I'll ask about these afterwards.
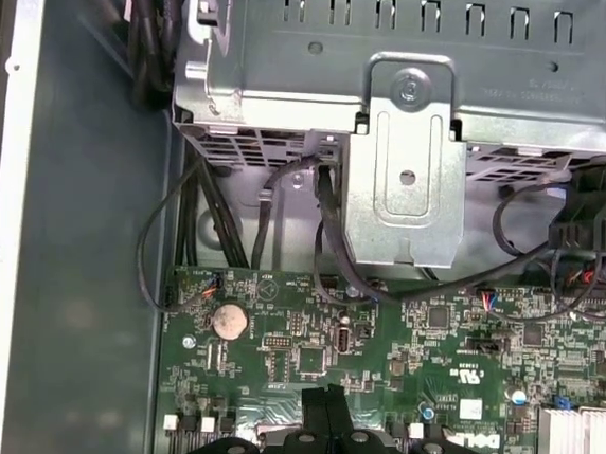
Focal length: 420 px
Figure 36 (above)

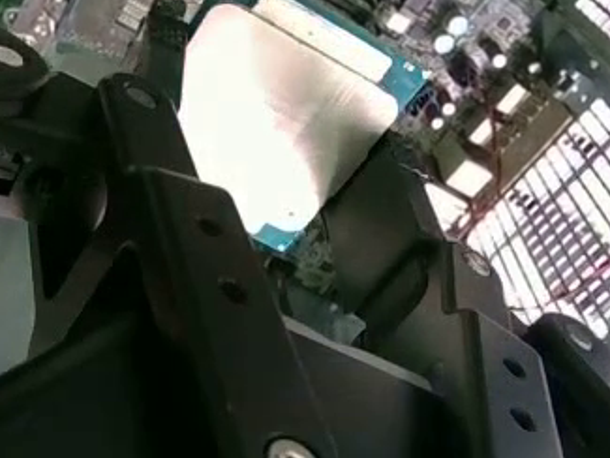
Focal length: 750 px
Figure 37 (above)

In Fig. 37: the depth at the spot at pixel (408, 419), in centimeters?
Approximately 8.8 cm
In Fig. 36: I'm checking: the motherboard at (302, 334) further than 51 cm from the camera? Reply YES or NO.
NO
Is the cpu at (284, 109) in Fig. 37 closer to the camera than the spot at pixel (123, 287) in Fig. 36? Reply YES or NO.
YES
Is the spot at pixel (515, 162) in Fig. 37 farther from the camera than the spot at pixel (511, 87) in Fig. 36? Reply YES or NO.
YES
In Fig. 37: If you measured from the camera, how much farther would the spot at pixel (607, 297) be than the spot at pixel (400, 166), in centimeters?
Approximately 10.1 cm
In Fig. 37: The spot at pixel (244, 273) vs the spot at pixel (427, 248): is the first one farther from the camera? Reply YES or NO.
NO
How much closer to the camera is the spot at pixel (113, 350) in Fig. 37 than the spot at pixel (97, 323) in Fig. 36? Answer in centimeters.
9.6 cm
